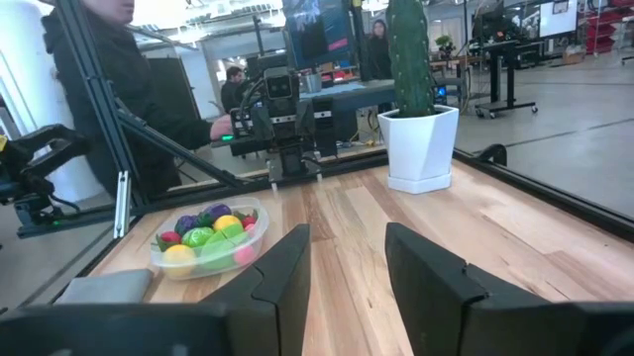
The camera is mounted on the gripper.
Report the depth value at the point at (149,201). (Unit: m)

About 0.737 metres from the camera.

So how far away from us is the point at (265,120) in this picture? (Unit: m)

0.565 metres.

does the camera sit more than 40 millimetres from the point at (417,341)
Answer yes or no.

Yes

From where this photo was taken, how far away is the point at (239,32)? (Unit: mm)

It's roughly 4192 millimetres from the lens.

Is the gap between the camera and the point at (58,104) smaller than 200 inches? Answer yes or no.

Yes

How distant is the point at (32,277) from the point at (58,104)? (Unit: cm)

365.4 centimetres or so.

